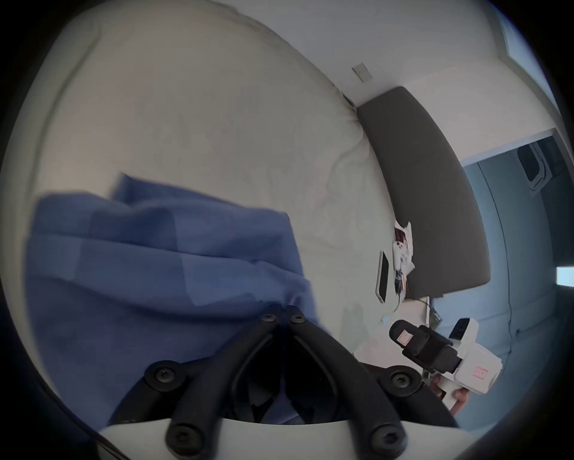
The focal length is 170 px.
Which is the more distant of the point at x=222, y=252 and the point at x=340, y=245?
the point at x=340, y=245
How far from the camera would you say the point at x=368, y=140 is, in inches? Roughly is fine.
38 inches
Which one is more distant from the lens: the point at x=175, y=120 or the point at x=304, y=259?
the point at x=304, y=259
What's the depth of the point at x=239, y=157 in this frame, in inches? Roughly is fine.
7 inches
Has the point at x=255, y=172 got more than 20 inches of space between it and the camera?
no
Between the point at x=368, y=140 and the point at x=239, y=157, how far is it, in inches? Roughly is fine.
44 inches
